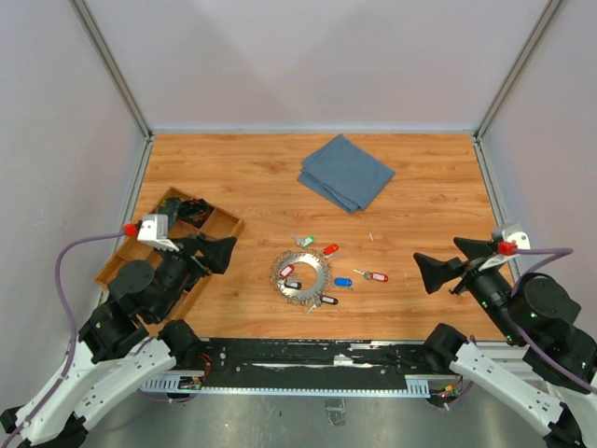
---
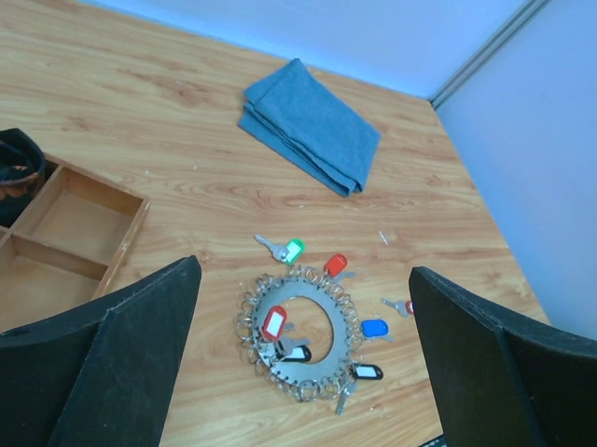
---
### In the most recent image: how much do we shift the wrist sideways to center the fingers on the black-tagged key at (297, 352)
1.0 cm to the left.

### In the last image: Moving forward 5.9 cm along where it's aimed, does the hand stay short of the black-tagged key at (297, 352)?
Yes.

